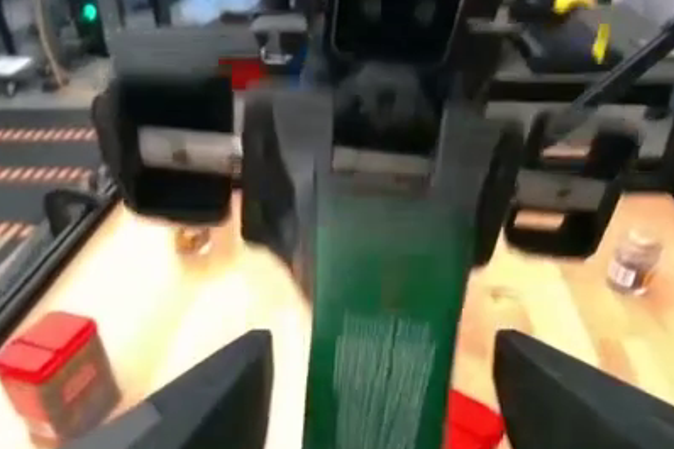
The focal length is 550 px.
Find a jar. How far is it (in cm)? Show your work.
Location: (637, 253)
Opposite edges: (622, 292), (645, 232)
Apparent size = sqrt((645 - 622)^2 + (292 - 232)^2) = 64 px
True size ≈ 6.2 cm
Depth = focal length * true size / apparent size = 550 * 6.2 / 64 = 53.3 cm
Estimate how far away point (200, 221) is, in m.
0.216
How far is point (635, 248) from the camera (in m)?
0.516
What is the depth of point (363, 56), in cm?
19.7
